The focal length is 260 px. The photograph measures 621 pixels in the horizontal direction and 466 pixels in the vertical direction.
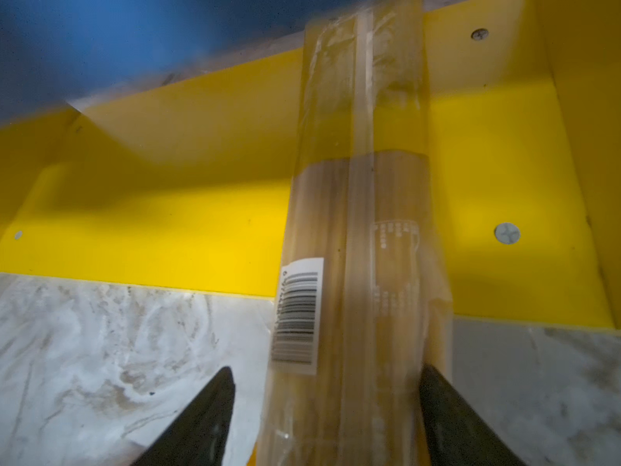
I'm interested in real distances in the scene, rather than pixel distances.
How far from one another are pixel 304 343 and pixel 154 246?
156 millimetres

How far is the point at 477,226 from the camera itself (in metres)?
0.117

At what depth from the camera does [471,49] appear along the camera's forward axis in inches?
5.81

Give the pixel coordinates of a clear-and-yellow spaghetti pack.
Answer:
(359, 262)

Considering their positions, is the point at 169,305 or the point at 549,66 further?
the point at 169,305

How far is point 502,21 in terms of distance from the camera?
146mm

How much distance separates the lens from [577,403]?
9.3cm

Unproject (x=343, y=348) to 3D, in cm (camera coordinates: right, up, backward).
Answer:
(1.2, -3.7, -8.9)

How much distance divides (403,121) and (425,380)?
4.03 inches

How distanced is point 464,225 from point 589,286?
1.93 inches

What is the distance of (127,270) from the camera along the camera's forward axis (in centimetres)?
20.3

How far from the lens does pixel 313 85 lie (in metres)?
0.152

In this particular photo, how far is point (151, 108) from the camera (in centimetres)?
27.9

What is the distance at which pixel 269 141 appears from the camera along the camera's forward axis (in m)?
0.189

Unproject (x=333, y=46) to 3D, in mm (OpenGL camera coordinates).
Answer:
(14, 104, -154)

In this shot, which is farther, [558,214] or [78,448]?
[78,448]

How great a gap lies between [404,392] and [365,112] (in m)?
0.114

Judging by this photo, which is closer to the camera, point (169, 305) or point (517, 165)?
point (517, 165)
